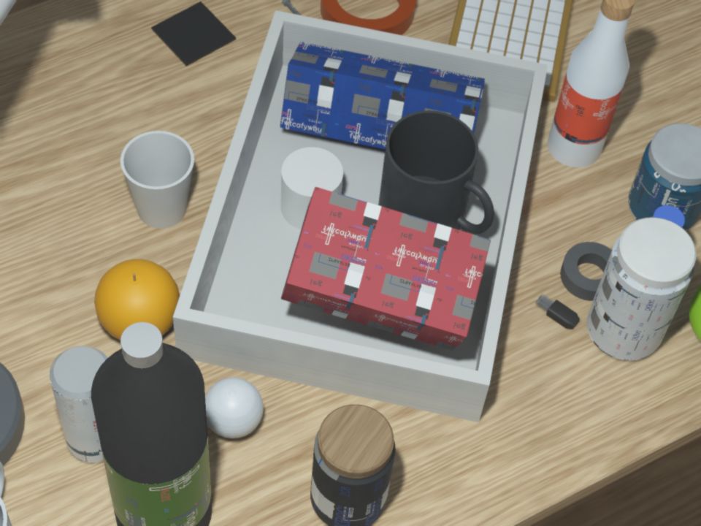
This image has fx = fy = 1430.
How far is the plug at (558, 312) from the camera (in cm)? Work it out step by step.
Physical size ≈ 4.6 cm
Edges: (538, 299), (576, 324)
Apparent size = √((576 - 538)² + (324 - 299)²) = 45 px
Distance = focal length · physical size / apparent size = 1430 · 4.6 / 45 = 146.2 cm
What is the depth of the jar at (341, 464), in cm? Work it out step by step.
Physical size ≈ 6.8 cm
Edges: (312, 462), (392, 469)
Apparent size = √((392 - 312)² + (469 - 462)²) = 80 px
Distance = focal length · physical size / apparent size = 1430 · 6.8 / 80 = 121.5 cm
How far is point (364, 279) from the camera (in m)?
1.298
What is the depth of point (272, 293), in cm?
143.4
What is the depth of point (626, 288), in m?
1.320
